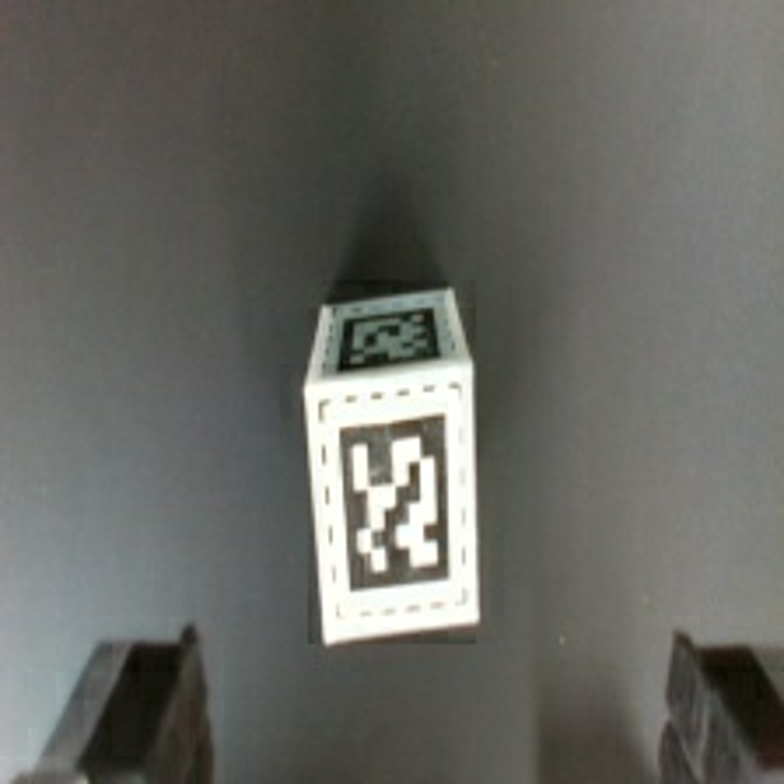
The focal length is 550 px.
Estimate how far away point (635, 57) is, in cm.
11.7
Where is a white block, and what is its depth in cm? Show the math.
Pixel: (390, 379)
Endpoints: (314, 472), (474, 460)
Size in pixels = √((474 − 314)² + (472 − 460)²) = 160 px
Actual size ≈ 3.0 cm
Depth = focal length × actual size ÷ size in pixels = 550 × 3.0 ÷ 160 = 10.3 cm
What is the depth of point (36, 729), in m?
0.147
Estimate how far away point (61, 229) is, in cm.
12.1
